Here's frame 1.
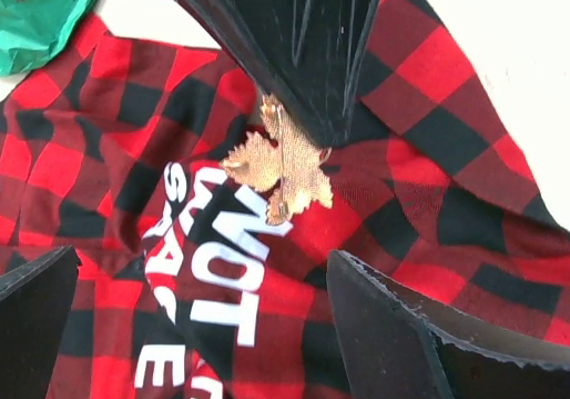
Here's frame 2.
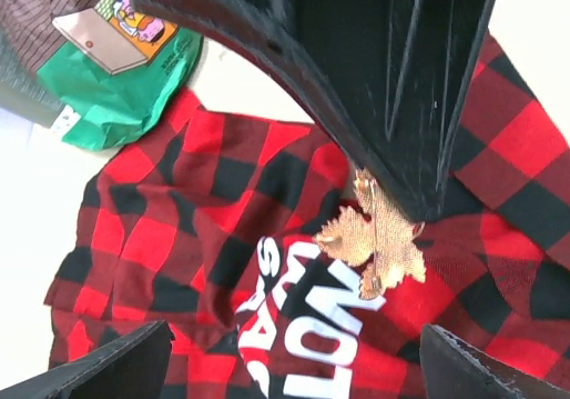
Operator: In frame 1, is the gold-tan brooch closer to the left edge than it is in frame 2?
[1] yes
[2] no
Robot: 1
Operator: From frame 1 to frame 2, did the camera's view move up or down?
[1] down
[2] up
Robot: 2
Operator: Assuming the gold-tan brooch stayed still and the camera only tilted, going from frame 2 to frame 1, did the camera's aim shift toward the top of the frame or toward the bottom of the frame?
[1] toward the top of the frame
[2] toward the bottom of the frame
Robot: 2
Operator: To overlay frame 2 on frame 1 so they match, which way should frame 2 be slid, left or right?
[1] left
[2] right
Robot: 1
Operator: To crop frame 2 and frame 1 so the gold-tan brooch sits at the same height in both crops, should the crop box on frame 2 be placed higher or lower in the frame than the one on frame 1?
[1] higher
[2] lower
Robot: 2
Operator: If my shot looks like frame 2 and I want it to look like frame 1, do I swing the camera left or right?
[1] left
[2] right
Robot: 2
